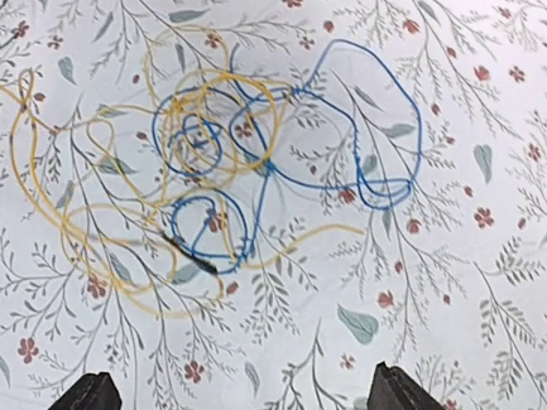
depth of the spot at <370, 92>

322 mm

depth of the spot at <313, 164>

306 mm

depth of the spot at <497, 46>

341 mm

